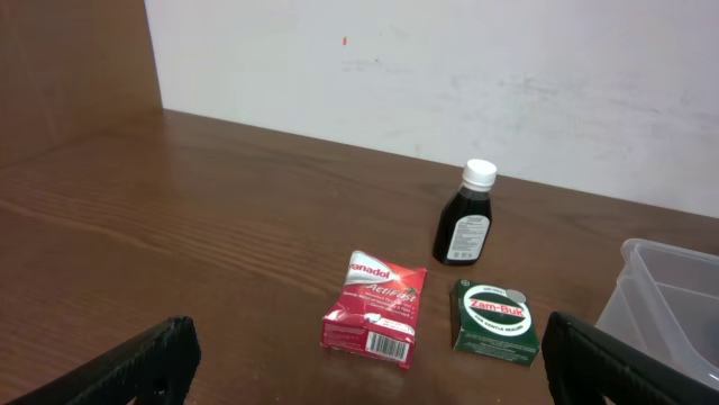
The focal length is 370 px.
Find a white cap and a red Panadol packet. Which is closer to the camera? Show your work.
White cap: at (480, 170), depth ≈ 33.5 cm
Red Panadol packet: at (371, 318), depth ≈ 26.7 cm
Depths: 26.7 < 33.5
Answer: red Panadol packet
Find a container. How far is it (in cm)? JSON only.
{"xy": [660, 315], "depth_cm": 22.1}
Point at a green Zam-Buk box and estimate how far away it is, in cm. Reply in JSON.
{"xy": [492, 326], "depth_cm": 28.6}
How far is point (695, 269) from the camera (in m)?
0.271
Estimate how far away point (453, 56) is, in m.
0.529
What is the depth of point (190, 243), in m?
0.375
